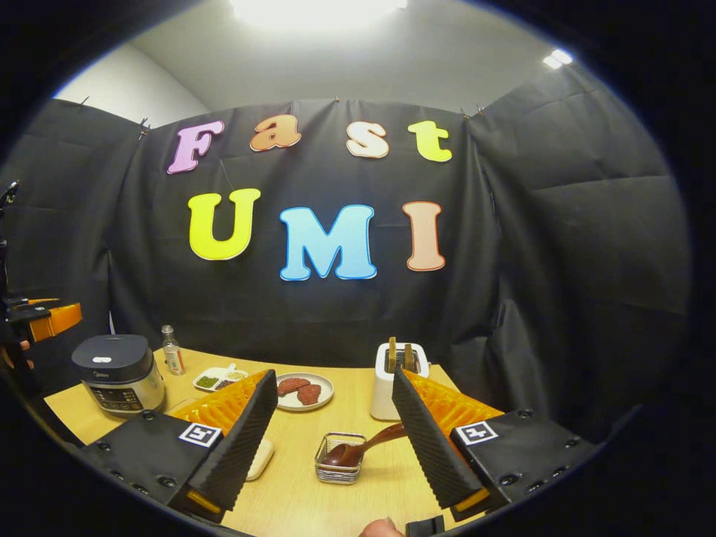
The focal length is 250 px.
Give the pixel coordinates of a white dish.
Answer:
(262, 459)

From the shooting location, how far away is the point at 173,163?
2.604 ft

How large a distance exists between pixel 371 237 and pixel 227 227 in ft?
1.85

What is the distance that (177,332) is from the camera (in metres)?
0.81

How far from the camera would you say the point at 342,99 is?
2.950ft

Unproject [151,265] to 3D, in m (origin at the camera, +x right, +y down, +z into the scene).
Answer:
(-0.929, -0.024, 0.796)

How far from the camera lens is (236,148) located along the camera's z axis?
0.84 m

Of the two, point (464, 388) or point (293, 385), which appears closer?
point (293, 385)

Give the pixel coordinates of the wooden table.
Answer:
[303,500]

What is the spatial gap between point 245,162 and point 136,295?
891 mm

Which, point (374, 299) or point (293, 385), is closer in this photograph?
point (293, 385)

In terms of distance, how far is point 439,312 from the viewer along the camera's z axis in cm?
90.0

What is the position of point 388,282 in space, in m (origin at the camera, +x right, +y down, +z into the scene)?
(0.115, 0.057, 0.883)

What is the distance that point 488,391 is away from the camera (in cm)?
74.4

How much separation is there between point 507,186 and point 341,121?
2.552 feet

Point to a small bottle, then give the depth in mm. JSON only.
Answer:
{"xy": [172, 349], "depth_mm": 550}

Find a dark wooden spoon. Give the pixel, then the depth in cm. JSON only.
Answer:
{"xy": [370, 446], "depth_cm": 25.6}

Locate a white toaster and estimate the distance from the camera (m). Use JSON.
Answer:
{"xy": [385, 392], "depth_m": 0.455}

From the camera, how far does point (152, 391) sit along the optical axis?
31.1 centimetres

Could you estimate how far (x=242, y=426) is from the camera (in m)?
0.07

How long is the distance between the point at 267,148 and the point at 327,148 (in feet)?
0.84

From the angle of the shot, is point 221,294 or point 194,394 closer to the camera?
point 194,394

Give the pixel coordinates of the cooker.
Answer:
(118, 371)
